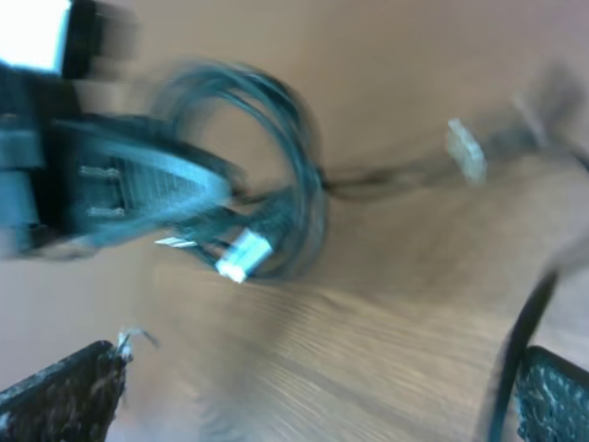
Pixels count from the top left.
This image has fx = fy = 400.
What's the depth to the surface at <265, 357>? The surface at <265, 357> appears at a camera distance of 42.9 centimeters.
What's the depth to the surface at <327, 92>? The surface at <327, 92> appears at a camera distance of 49.0 centimeters.
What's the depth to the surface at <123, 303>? The surface at <123, 303> appears at a camera distance of 94.4 centimeters.
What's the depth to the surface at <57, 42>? The surface at <57, 42> appears at a camera distance of 19.6 centimeters.
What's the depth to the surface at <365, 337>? The surface at <365, 337> appears at a camera distance of 31.4 centimeters.
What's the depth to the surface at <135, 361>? The surface at <135, 361> appears at a camera distance of 86.8 centimeters.
